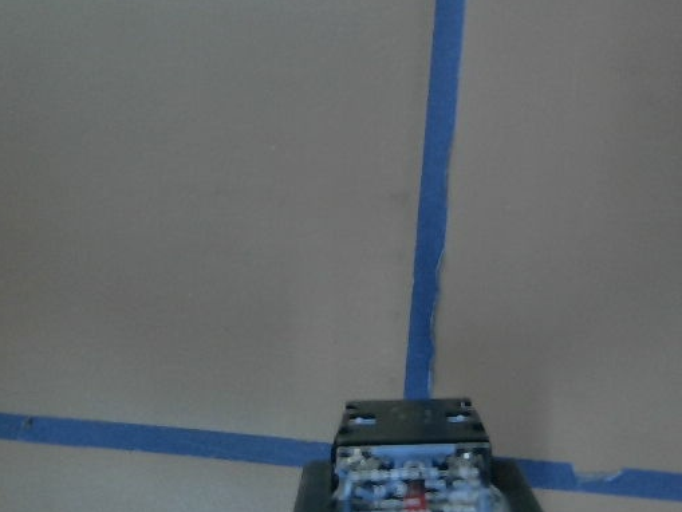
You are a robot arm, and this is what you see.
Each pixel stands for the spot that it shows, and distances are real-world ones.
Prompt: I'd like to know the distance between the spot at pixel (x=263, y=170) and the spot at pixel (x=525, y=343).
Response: About 10.7 centimetres.

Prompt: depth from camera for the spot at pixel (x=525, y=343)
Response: About 20.8 centimetres.

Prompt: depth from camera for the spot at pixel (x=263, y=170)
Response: About 21.5 centimetres.

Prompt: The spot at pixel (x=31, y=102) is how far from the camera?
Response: About 22.3 centimetres.

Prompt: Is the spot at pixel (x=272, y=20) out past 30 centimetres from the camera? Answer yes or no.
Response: No.

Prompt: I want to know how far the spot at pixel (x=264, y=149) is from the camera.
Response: About 21.5 centimetres.

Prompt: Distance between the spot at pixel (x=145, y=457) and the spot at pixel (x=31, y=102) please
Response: About 13.1 centimetres.

